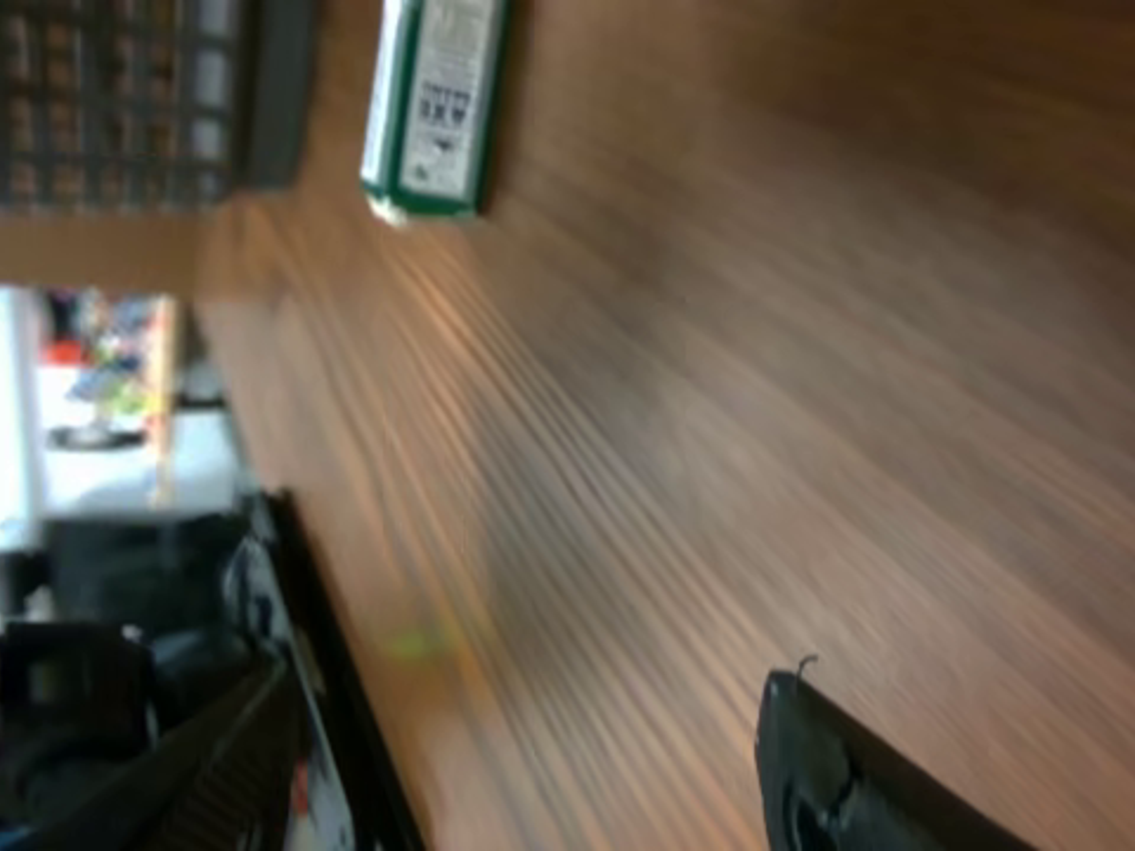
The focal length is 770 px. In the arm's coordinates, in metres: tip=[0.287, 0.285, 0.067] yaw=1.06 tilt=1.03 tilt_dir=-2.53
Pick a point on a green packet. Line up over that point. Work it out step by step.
Green packet: at (443, 34)
Where the gripper would land: (897, 606)
Gap right in the image ≈ -0.140 m
Gap up in the image ≈ 0.150 m
Image right, in the arm's axes = (cos(yaw), sin(yaw)) = (cos(1.06), sin(1.06)) = (0.489, 0.872)
Image up, in the arm's axes = (-sin(yaw), cos(yaw)) = (-0.872, 0.489)
Move = gap right × image right + gap up × image up = -0.140 × (0.489, 0.872) + 0.150 × (-0.872, 0.489) = (-0.199, -0.049) m
New position = tip + move = (0.287, 0.285) + (-0.199, -0.049) = (0.088, 0.236) m
Distance to move = √((-0.199)² + (-0.049)²) = 0.205 m
Lined up already (within 0.02 m)? 0.205 ≥ 0.02, so no
